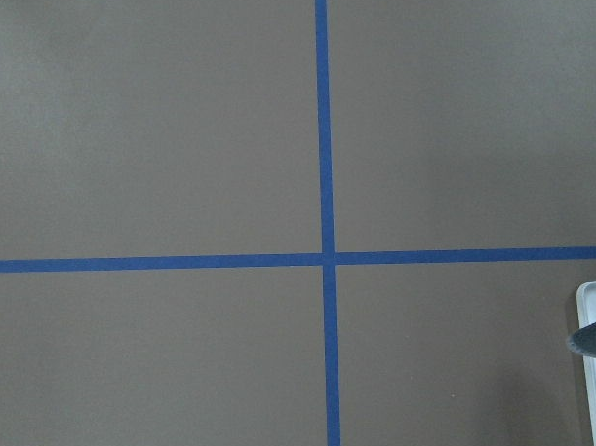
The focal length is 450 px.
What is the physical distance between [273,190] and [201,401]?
6.83 inches

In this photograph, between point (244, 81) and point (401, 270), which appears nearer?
point (401, 270)

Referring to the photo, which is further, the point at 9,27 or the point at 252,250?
the point at 9,27

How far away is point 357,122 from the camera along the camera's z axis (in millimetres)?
379

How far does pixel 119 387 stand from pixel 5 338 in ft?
0.32

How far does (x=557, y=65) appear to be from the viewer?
0.39m

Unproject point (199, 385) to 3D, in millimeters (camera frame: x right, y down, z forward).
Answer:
(-75, 124, 347)

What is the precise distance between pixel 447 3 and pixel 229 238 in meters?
0.28

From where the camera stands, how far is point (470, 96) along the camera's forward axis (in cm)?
38.2

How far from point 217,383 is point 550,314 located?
26.4cm

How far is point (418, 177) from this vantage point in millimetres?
371

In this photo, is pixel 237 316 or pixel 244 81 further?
pixel 244 81

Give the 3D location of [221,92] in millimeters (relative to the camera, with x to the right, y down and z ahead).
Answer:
(-64, -111, 383)

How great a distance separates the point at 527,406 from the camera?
345mm

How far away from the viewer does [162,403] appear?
0.34 m

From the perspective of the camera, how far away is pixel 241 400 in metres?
0.34

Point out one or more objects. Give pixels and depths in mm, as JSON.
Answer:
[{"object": "tape crossing", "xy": [324, 258], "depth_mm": 362}]

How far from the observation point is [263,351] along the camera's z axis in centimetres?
35.1
